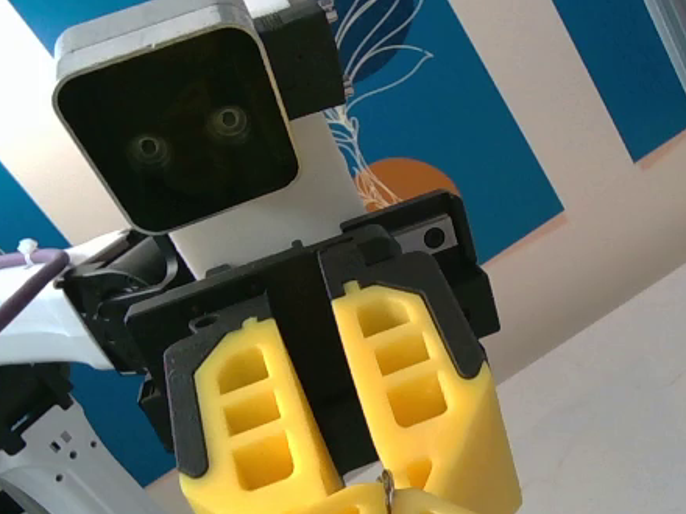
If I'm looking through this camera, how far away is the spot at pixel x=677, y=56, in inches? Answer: 29.4 inches or so.
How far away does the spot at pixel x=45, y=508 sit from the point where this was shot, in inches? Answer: Its depth is about 17.8 inches.
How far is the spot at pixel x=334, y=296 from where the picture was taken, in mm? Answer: 143 millimetres, roughly.
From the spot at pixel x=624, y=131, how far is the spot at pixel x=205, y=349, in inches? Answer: It comes to 30.1 inches.
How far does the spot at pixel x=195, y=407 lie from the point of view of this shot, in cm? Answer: Looks like 12.7 centimetres.
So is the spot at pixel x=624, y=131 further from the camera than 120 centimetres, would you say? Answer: No
